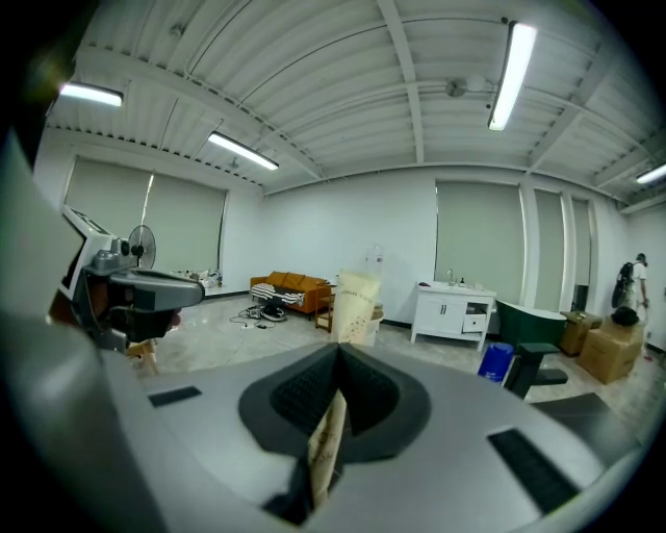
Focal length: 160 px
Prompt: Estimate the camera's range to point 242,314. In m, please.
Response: 2.56 m

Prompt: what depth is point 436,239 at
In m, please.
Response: 2.32 m

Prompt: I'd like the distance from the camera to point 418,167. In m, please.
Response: 2.39 m

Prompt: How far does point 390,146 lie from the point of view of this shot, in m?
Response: 2.16 m

